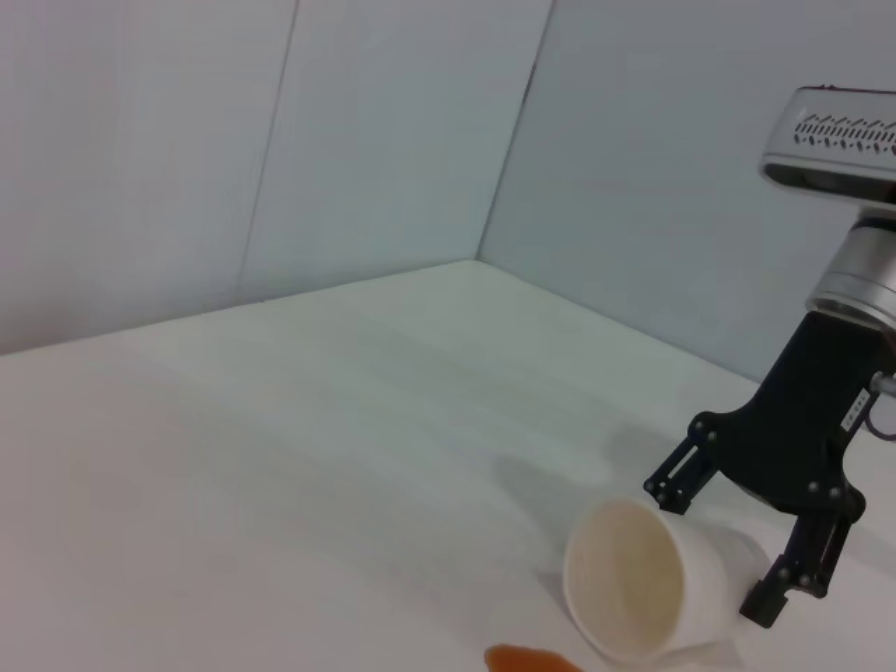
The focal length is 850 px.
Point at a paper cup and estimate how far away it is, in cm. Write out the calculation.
Position in the image: (651, 580)
Edges: (564, 561), (740, 616)
Span in pixels = √((740 - 564)² + (616 - 561)²) = 184 px
Real span ≈ 8.3 cm
Distance = focal length × real span / span in pixels = 850 × 8.3 / 184 = 38.3 cm
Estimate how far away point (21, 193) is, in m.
0.462
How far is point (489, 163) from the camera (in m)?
0.901
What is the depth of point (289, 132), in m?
0.618
